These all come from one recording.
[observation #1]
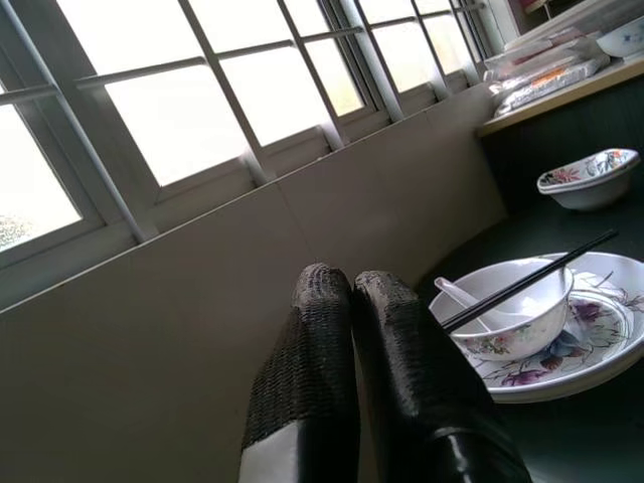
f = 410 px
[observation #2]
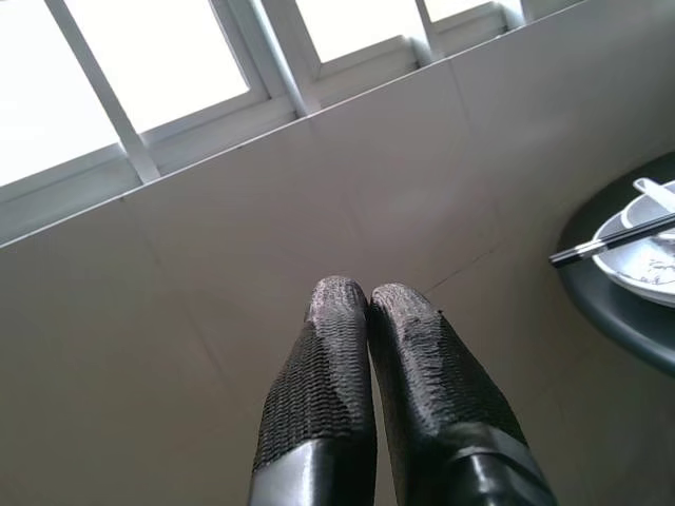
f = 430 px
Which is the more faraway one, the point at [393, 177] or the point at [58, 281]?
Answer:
The point at [393, 177]
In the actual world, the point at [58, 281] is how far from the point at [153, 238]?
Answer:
0.086 metres
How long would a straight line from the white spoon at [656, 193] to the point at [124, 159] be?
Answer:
0.537 metres
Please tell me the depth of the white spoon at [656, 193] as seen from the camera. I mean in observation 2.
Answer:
0.390 metres
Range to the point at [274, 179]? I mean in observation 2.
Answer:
0.447 metres
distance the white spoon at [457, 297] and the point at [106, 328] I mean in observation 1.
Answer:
0.337 metres
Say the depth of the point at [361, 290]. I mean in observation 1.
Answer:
0.092 metres
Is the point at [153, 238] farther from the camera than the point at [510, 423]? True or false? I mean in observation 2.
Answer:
True
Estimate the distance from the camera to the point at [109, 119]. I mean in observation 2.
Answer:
0.452 metres
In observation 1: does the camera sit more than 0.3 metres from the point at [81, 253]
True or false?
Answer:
True
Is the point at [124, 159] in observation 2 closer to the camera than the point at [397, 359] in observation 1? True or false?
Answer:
False
